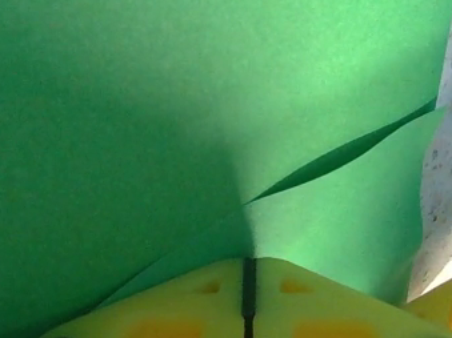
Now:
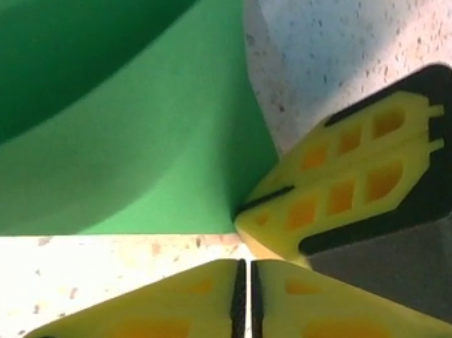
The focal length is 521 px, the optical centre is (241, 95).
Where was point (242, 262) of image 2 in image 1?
on the gripper
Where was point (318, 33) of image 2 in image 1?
out of view
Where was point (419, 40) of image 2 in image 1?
out of view
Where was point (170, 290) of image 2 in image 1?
on the gripper
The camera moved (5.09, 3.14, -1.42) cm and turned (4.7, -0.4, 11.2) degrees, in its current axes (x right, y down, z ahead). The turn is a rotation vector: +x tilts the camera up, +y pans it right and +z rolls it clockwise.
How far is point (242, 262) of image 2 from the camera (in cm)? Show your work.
In image 1: it moves with the camera, so can't triangulate
Depth by eye: about 8.7 cm
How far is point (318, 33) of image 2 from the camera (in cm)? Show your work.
In image 1: out of view, so can't triangulate
Depth by eye: about 16.5 cm
